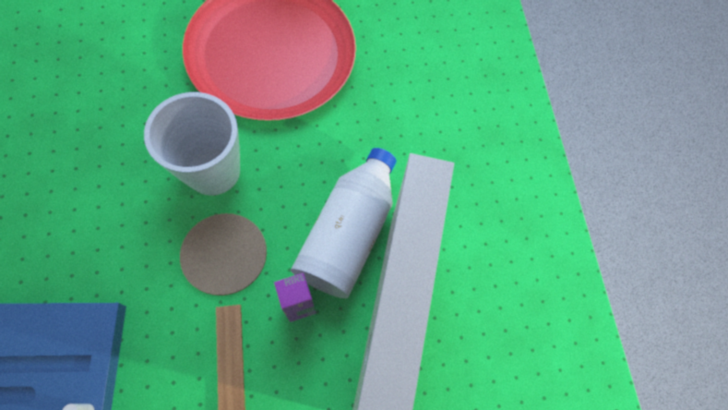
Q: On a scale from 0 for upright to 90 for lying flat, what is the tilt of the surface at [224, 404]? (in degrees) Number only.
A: 90
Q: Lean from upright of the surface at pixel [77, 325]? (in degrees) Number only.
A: 90
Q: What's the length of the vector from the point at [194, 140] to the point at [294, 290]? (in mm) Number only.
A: 213
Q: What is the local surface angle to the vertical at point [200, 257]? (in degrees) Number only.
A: 90
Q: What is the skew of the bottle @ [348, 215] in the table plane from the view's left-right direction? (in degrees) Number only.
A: 65
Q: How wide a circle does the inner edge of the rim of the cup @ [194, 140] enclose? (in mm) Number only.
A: 74
